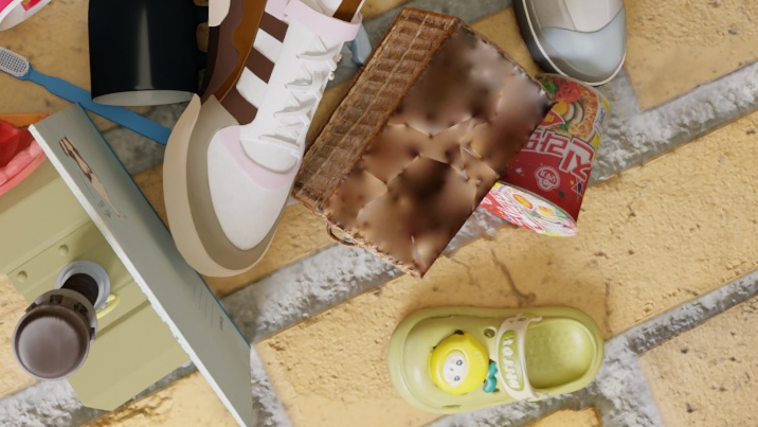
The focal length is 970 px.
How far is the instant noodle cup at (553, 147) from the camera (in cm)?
80.3
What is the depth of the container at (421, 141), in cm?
76.5
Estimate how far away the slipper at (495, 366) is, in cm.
80.8
